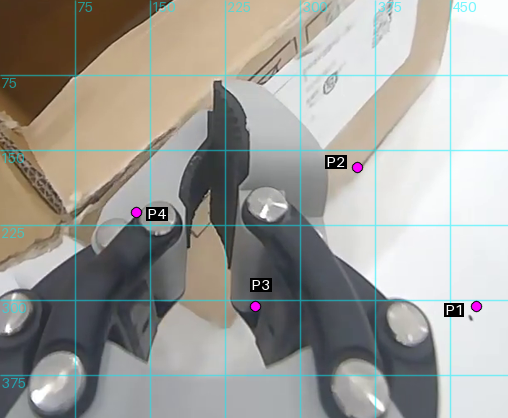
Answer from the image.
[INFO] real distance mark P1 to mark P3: 18.3 cm
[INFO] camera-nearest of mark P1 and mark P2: mark P1
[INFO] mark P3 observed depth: 9.2 cm
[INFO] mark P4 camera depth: 9.0 cm
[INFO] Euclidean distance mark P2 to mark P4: 20.7 cm
